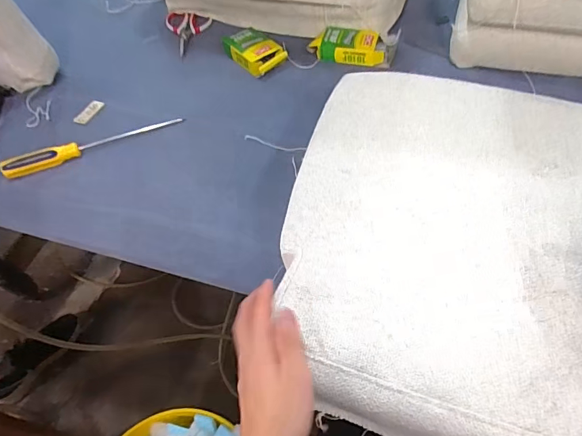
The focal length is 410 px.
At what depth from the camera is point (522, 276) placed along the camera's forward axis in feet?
1.401

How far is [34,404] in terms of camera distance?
123.8 cm

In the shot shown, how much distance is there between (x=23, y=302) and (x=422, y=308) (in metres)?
1.383

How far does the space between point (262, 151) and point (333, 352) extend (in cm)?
39.8

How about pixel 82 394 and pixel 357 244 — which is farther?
pixel 82 394

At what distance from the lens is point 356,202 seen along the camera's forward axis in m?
0.507

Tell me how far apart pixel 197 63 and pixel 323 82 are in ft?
0.893

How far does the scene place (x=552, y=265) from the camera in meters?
0.431

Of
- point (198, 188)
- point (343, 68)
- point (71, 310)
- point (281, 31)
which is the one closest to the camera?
point (198, 188)

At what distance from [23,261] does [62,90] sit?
2.478 ft

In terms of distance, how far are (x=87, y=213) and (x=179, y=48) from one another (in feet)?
1.482

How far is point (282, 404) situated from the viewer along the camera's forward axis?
13.86 inches

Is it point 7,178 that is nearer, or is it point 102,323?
point 7,178

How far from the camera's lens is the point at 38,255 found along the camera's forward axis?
56.25 inches

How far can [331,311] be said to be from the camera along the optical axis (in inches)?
16.63

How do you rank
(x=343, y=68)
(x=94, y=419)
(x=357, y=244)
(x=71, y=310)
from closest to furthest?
(x=357, y=244) → (x=343, y=68) → (x=94, y=419) → (x=71, y=310)

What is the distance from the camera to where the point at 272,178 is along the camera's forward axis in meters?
0.662

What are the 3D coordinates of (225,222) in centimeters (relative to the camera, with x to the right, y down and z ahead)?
(-9.5, 0.7, 62.0)

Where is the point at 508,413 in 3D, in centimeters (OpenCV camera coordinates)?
(19.4, 17.5, 35.1)

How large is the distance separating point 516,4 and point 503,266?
1.664ft

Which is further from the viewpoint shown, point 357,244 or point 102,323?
point 102,323

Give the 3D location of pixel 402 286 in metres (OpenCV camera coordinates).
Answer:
(0.121, 0.074, 0.435)

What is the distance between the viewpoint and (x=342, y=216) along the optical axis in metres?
0.499
